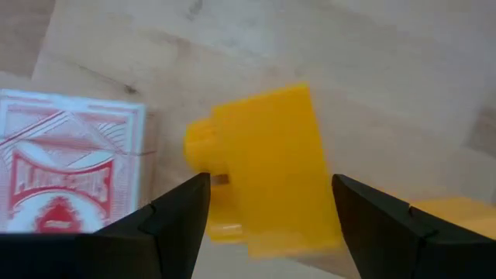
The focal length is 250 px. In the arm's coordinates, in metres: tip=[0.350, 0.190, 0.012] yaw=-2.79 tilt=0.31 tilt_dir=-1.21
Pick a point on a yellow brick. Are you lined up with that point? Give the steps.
Yellow brick: pixel (267, 163)
Where the gripper would land: (271, 183)
Error right in the picture ~ -0.003 m
Error up in the picture ~ 0.010 m
Picture right, in the arm's axes = (cos(yaw), sin(yaw)) = (cos(-2.79), sin(-2.79)) = (-0.939, -0.344)
Picture up, in the arm's axes = (-sin(yaw), cos(yaw)) = (0.344, -0.939)
Move = error right * picture right + error up * picture up = -0.003 * (-0.939, -0.344) + 0.010 * (0.344, -0.939) = (0.006, -0.008) m
Target = tip + move = (0.350, 0.190) + (0.006, -0.008) = (0.356, 0.182) m
Distance to move = sqrt(0.006**2 + (-0.008)**2) = 0.010 m
Lined up (within 0.02 m)? 0.010 < 0.02, so yes
